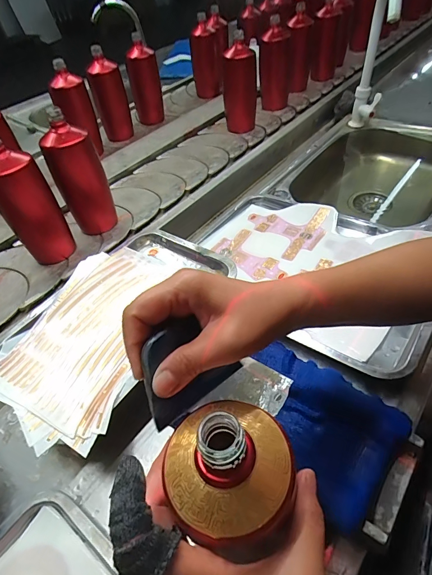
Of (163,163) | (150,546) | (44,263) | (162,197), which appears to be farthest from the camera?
(163,163)

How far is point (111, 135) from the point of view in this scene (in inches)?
38.36

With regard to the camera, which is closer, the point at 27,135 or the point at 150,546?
the point at 150,546

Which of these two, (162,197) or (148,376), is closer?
(148,376)

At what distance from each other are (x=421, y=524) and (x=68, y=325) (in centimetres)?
45.2

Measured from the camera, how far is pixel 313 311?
0.267 m

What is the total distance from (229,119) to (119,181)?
1.211 feet

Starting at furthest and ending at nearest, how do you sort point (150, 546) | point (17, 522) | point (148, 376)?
point (17, 522) → point (148, 376) → point (150, 546)

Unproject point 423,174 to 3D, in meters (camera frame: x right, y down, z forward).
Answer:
(0.482, -0.262, 0.794)

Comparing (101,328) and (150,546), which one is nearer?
(150,546)

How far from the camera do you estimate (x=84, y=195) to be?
24.07 inches

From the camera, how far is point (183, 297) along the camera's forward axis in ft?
0.725

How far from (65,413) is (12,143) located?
1.991ft

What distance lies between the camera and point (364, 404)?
348 millimetres

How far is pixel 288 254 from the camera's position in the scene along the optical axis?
0.573 m

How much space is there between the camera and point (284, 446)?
0.204 m

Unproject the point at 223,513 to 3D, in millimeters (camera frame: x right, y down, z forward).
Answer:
(4, 120, 181)

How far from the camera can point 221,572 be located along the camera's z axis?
172 mm

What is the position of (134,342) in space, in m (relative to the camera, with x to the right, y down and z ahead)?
(-0.052, 0.036, 0.221)

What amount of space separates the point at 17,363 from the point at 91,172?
0.344 meters

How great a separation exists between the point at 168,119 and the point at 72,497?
3.294ft

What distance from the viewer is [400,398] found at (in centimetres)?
37.7

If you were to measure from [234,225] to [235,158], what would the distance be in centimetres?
24.0
